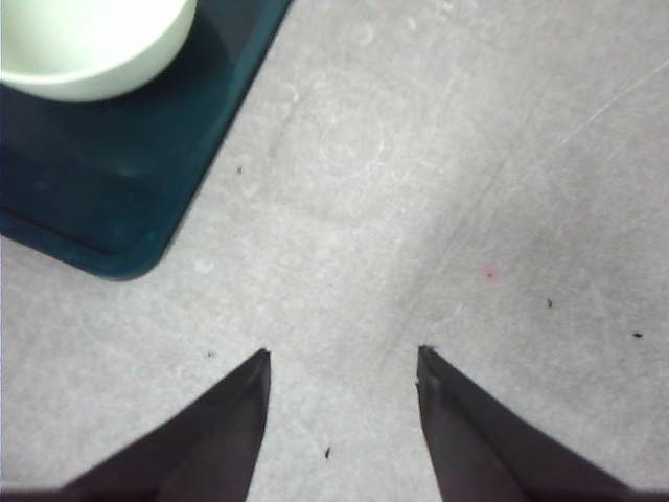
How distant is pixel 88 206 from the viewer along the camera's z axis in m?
0.265

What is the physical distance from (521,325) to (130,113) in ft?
0.843

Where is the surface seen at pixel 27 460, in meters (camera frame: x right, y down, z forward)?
(-0.160, 0.107, 0.239)

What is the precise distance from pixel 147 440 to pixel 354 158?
0.225m

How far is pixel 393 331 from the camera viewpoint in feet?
0.868

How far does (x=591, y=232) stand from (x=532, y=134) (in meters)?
0.069

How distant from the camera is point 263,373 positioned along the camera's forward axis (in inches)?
4.38

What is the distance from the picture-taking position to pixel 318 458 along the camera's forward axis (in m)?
0.248

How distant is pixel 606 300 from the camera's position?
27.5 cm

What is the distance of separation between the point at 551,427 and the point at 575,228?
0.376ft

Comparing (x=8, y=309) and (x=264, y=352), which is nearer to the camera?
(x=264, y=352)

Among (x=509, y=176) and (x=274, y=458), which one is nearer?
(x=274, y=458)

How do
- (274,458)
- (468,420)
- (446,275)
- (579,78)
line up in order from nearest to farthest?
1. (468,420)
2. (274,458)
3. (446,275)
4. (579,78)

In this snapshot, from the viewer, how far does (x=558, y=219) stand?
283 mm

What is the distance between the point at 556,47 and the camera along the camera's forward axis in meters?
0.307

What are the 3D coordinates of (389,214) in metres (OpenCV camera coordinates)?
(0.027, -0.020, 0.278)

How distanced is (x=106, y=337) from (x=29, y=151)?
0.116 m

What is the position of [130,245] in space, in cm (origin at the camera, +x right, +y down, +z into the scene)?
(-11.8, -0.2, 26.2)

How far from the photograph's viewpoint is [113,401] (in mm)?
248

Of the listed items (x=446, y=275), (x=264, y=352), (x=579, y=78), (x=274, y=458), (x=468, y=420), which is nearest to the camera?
(x=468, y=420)

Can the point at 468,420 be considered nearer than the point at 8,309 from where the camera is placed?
Yes

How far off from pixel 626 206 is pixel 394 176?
142mm

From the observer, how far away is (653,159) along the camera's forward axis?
295 mm
